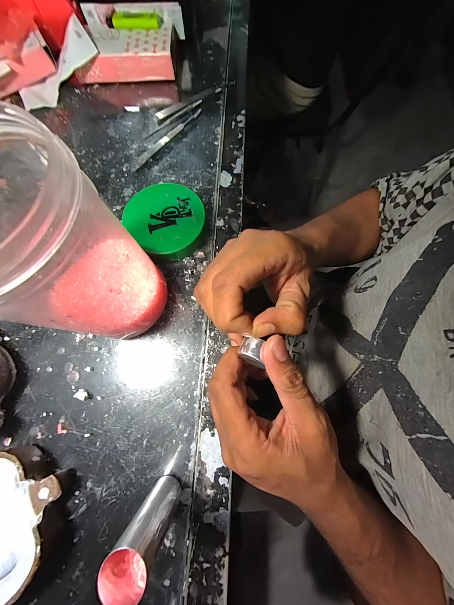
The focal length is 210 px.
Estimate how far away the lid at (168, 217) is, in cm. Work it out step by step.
Endpoints: (121, 221), (205, 221)
True size ~ 9.9 cm
Apparent size = 205 - 121 = 84 px
Distance from the camera = focal length * true size / apparent size = 210 * 9.9 / 84 = 24.8 cm
